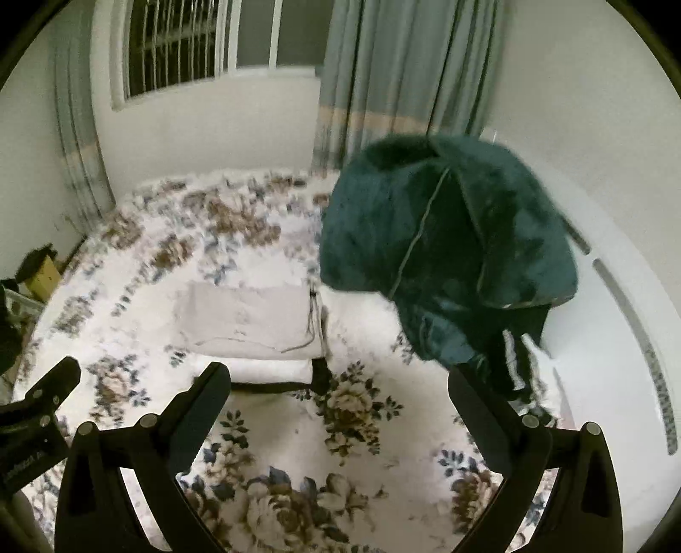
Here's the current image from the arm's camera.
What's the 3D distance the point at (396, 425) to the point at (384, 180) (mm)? 636 mm.
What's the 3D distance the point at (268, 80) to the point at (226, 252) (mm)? 966 mm.
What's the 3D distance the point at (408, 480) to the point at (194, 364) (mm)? 449 mm.
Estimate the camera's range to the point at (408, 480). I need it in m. 0.383 m.
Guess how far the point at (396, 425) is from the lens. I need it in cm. 46.3 cm.
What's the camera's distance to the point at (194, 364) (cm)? 39.9 cm.
